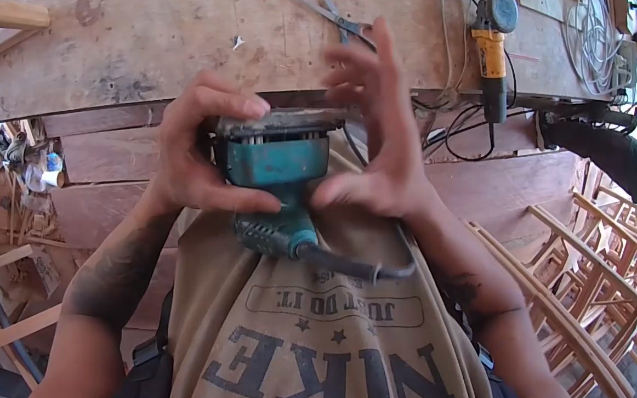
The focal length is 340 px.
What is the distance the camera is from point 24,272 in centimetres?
126.1

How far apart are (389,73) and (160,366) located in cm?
28.5

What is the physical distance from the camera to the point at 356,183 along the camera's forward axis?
0.828 feet

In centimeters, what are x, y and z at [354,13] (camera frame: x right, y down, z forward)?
(8.1, -33.1, 54.8)

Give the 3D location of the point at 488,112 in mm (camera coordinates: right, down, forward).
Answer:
(389, -172, 664)

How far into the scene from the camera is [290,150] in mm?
263

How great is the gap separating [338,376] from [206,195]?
172 mm

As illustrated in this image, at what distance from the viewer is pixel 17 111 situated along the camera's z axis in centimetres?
44.1

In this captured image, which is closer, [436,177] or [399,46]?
[399,46]

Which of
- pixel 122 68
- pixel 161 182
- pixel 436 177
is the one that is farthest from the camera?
pixel 436 177

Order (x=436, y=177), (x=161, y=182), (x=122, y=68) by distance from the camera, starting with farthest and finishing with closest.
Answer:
(x=436, y=177), (x=122, y=68), (x=161, y=182)

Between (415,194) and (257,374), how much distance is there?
20.0 centimetres

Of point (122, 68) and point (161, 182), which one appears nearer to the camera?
point (161, 182)

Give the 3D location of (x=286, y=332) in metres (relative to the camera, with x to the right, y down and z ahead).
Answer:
(-0.019, 0.098, 0.233)

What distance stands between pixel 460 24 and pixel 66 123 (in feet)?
4.815

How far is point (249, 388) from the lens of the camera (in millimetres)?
189

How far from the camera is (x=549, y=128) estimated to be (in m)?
1.607

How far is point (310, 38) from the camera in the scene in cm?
55.0

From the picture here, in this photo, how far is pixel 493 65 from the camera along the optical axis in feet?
1.983

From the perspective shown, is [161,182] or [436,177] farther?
[436,177]

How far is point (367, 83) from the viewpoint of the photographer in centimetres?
29.0

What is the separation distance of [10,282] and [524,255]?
10.802 feet

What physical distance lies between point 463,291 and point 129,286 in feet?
1.246
